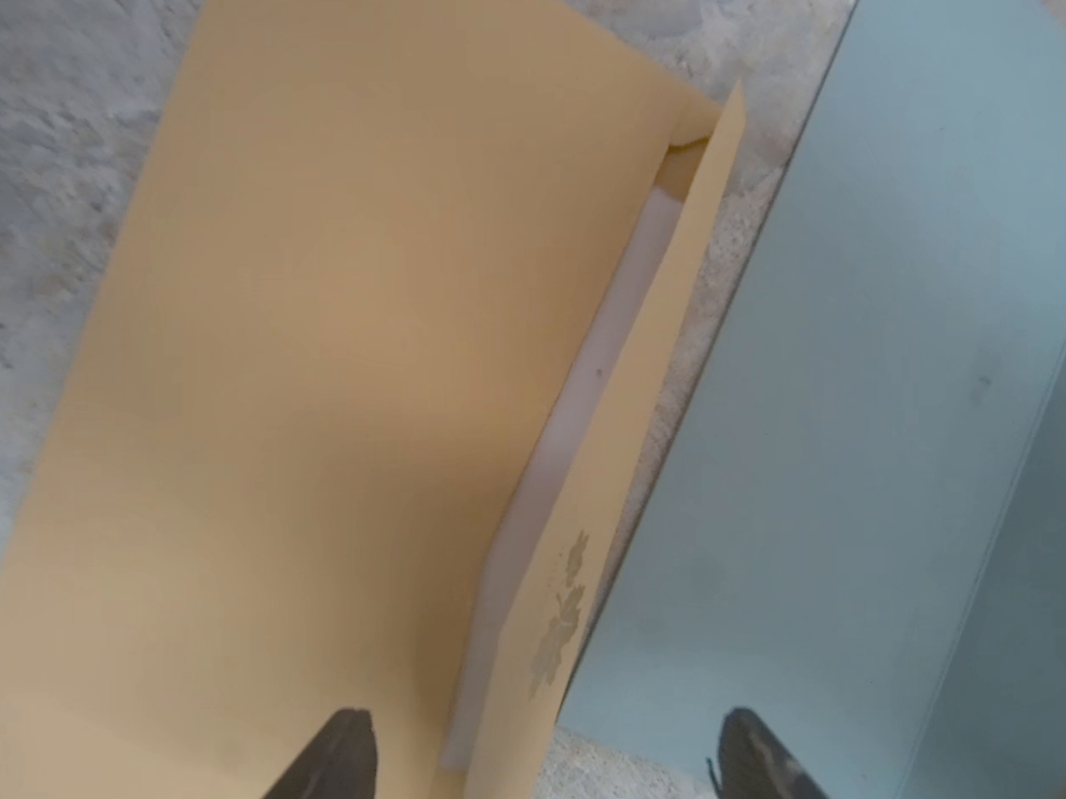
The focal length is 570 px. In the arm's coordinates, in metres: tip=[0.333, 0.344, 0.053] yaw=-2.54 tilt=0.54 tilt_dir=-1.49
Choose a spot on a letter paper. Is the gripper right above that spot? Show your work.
Letter paper: pixel (587, 413)
Where the gripper would land: (497, 649)
Offset right in the image ≈ 0.020 m
Offset up in the image ≈ 0.050 m
Image right, in the arm's axes = (cos(yaw), sin(yaw)) = (cos(-2.54), sin(-2.54)) = (-0.824, -0.566)
Image up, in the arm's axes = (-sin(yaw), cos(yaw)) = (0.566, -0.824)
Move = offset right × image right + offset up × image up = 0.020 × (-0.824, -0.566) + 0.050 × (0.566, -0.824) = (0.012, -0.053) m
Target = tip + move = (0.333, 0.344) + (0.012, -0.053) = (0.345, 0.291) m
Distance to move = √(0.012² + (-0.053)²) = 0.054 m
Lined up (within 0.02 m)? 0.054 ≥ 0.02, so no
